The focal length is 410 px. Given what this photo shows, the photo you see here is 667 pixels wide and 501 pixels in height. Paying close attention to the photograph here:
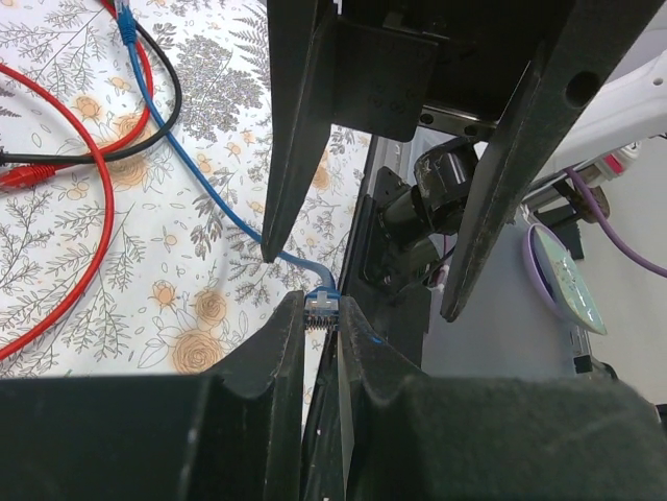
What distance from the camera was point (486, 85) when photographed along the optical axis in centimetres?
15.7

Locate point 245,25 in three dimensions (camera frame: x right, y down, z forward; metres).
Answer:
(-0.104, -0.296, 0.526)

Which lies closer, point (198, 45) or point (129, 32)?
point (129, 32)

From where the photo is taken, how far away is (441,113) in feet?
0.57

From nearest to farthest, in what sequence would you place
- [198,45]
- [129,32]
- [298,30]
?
[298,30] → [129,32] → [198,45]

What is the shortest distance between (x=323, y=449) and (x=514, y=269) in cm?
51.6

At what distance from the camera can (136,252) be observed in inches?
12.42

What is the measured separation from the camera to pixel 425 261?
0.53 metres

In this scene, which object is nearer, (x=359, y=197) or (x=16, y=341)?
(x=16, y=341)

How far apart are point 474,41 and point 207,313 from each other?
0.27m

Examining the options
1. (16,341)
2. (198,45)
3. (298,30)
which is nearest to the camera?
(298,30)

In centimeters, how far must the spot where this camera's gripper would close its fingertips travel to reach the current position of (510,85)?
10.8

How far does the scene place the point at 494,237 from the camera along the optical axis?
132 mm

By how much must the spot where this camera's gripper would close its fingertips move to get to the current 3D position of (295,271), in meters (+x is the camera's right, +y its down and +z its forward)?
(-0.028, -0.001, 0.257)

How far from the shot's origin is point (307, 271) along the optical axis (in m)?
0.42

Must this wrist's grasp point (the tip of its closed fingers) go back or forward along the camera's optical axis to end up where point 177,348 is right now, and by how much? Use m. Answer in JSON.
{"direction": "forward", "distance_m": 0.156}

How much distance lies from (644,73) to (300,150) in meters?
0.38

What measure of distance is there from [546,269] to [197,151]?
623mm

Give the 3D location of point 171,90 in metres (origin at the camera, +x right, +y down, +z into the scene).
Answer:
(-0.153, -0.163, 0.404)

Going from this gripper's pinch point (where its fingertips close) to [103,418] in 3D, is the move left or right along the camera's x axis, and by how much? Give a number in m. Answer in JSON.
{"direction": "left", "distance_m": 0.016}

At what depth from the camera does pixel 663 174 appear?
7.090 ft

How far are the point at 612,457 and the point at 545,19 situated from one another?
0.459ft

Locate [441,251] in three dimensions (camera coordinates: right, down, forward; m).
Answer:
(0.166, -0.005, 0.585)

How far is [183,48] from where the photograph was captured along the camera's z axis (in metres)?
0.44

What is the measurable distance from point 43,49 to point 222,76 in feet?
0.57

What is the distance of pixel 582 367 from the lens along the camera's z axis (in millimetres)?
724

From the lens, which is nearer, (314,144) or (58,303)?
(314,144)
